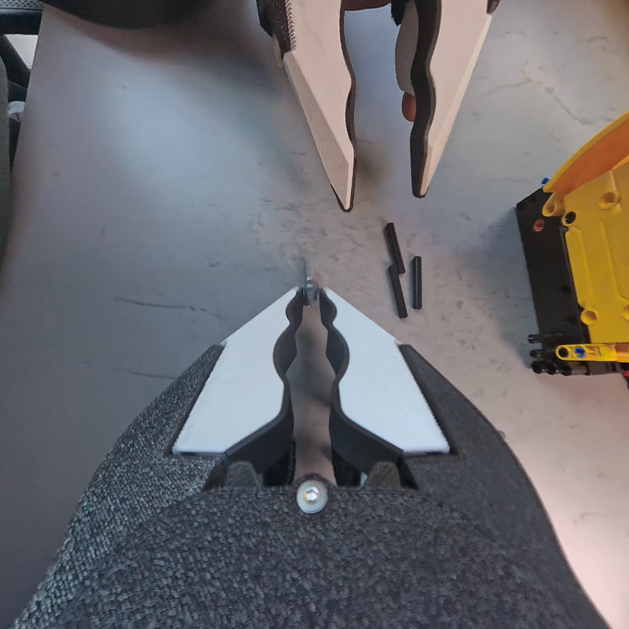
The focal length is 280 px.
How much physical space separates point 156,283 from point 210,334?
4.1cm

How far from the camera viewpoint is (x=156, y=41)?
174 mm

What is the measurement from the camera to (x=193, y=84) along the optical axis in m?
0.172

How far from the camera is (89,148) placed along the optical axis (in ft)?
0.528

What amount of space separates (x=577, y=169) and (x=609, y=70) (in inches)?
6.17

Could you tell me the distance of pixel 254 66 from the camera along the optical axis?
17.7 cm

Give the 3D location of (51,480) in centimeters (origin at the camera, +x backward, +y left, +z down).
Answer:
(-13.4, 12.7, 8.1)

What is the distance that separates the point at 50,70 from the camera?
6.56 inches

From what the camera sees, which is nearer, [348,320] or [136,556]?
[136,556]

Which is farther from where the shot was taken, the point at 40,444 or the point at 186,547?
the point at 40,444

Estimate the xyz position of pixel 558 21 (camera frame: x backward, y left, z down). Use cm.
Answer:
(-19.8, -17.5, -20.8)

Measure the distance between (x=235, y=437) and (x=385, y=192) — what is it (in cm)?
16.1

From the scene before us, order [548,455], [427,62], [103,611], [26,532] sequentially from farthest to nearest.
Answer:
[548,455]
[26,532]
[427,62]
[103,611]

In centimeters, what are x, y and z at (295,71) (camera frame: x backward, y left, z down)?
(-10.8, 0.7, -9.4)

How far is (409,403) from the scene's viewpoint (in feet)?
0.244

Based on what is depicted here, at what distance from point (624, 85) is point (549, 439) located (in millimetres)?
249

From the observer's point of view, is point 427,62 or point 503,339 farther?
point 503,339

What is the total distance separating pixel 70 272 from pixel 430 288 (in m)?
0.201

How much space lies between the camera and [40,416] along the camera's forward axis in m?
0.138

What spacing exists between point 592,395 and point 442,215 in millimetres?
137

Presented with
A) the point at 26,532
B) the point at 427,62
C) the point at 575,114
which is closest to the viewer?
the point at 427,62

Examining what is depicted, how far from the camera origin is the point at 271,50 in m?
0.179

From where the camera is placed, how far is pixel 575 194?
0.425ft
